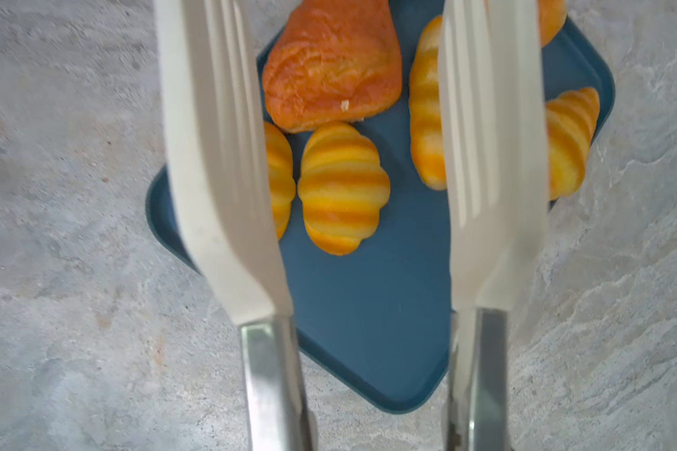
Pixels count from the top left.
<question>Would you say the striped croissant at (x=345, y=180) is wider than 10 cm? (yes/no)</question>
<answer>no</answer>
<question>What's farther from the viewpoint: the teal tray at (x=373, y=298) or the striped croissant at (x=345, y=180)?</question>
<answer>the teal tray</answer>
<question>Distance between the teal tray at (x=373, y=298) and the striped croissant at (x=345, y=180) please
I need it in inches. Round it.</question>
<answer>4 in</answer>
